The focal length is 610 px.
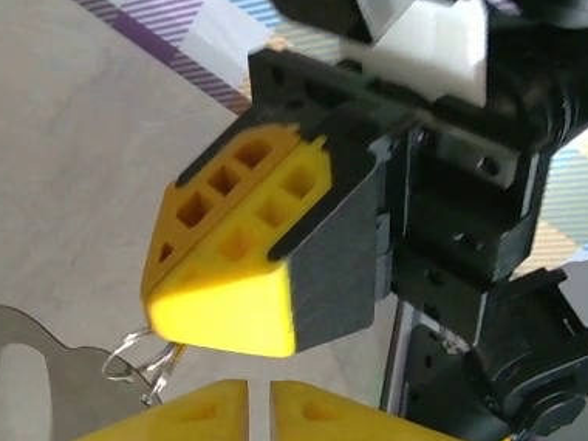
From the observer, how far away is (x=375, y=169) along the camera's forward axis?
155 millimetres

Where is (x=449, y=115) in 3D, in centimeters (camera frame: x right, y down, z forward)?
(4.3, -2.9, 17.1)

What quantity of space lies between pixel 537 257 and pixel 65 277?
569 millimetres

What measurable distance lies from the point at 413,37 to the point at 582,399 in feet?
1.04

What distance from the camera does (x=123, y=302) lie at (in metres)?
0.41

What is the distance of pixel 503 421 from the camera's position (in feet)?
1.39

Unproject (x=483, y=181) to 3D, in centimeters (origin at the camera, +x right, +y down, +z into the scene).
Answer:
(5.1, -1.1, 16.8)

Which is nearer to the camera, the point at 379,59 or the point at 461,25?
the point at 461,25

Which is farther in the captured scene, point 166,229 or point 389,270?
point 389,270

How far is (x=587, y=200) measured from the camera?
0.70 metres

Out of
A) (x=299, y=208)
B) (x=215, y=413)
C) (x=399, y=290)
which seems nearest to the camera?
(x=215, y=413)

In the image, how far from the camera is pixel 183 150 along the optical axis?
566 mm

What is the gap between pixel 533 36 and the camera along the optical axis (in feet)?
0.71

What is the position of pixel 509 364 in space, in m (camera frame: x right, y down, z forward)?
(0.136, 0.091, 0.399)

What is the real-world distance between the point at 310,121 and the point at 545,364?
28.5cm

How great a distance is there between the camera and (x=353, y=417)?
0.08 meters

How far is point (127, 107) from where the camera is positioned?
565 mm

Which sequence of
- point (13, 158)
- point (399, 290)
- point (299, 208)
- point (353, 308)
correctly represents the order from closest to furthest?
point (299, 208)
point (353, 308)
point (399, 290)
point (13, 158)

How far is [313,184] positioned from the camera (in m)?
0.16

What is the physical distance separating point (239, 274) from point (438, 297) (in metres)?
0.07

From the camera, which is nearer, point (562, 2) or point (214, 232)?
point (214, 232)

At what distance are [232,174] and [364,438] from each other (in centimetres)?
10.7

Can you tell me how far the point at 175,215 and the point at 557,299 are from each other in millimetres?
324
